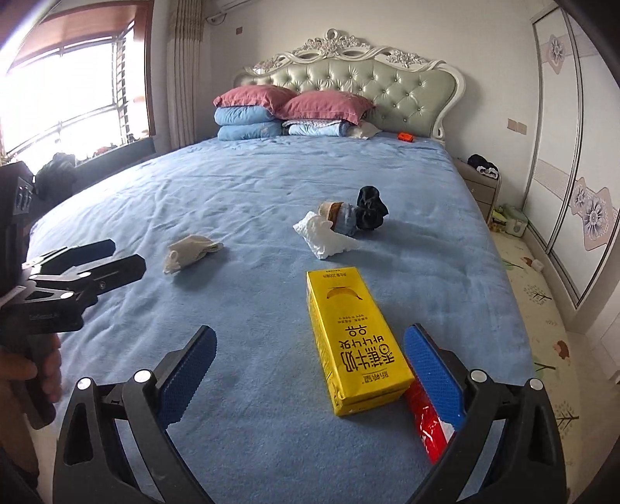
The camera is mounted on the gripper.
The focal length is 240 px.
So how far is point [484, 237] from point [386, 270]?
a. 18.6 cm b. 26.2 cm
b
Compare the depth of point [484, 237] and point [183, 325]; which is closer to the camera?
a. point [484, 237] b. point [183, 325]
b
How far from the camera would you say point [214, 71] is?
a. 287.9 cm b. 448.7 cm c. 184.7 cm d. 699.4 cm
c
As seen in the photo, which lies farther from the camera: point [368, 272] or point [150, 131]?
a. point [368, 272] b. point [150, 131]
b
Depth comparison between point [386, 270] and point [209, 168]: which is farther?
a. point [386, 270] b. point [209, 168]
b
